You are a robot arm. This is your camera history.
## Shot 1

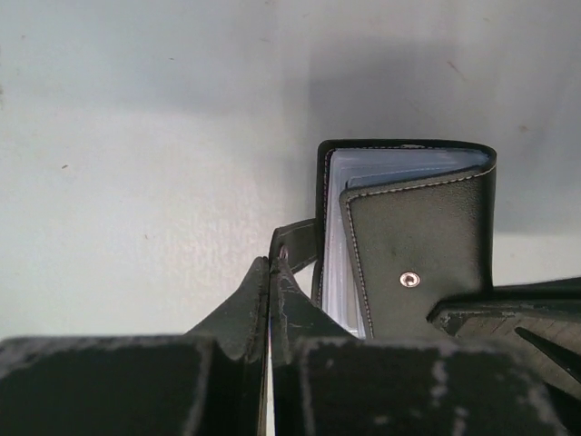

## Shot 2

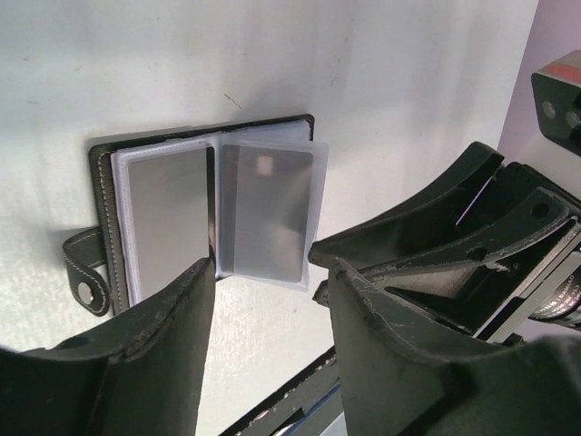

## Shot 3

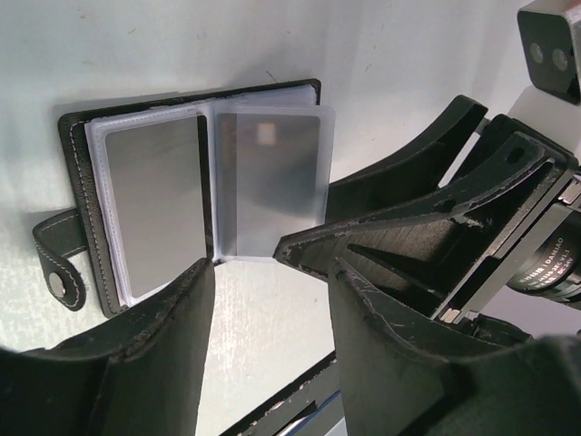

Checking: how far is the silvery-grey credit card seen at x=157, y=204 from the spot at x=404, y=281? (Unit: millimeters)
Looks like 128 millimeters.

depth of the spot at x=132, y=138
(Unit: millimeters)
Somewhere near 171 millimeters.

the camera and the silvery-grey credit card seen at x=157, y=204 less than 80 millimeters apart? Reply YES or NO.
NO.

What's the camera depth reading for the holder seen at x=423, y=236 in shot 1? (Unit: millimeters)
Looks like 177 millimeters.

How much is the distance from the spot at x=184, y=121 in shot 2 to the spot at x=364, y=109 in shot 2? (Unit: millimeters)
~178 millimeters

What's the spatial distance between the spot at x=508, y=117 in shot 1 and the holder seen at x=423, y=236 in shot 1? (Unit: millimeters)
Around 108 millimeters.

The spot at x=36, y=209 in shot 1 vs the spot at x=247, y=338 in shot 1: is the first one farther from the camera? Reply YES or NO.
YES.

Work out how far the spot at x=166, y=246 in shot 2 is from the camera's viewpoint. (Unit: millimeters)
I'd say 220 millimeters.

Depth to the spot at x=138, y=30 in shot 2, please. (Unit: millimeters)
It's roughly 176 millimeters from the lens.

